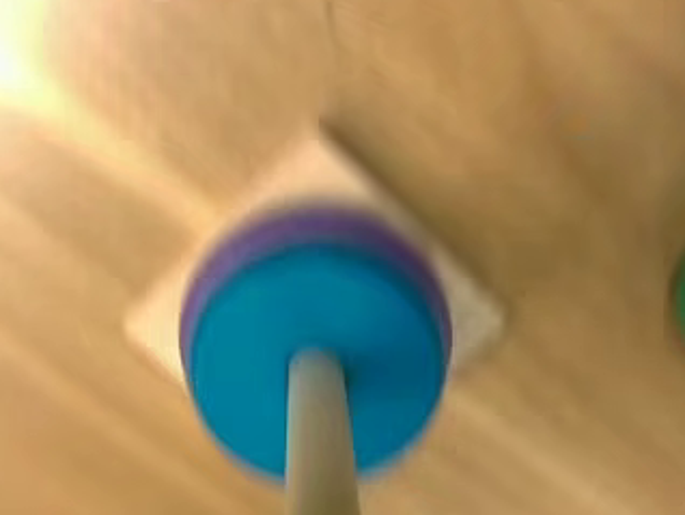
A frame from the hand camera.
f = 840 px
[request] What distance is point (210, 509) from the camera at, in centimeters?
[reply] 29 centimeters
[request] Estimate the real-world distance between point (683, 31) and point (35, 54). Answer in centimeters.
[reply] 19 centimeters
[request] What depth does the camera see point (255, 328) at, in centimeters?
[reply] 21 centimeters
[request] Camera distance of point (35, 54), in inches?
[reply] 10 inches
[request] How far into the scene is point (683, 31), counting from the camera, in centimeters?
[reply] 25 centimeters
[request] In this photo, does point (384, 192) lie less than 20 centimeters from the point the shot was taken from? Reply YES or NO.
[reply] NO
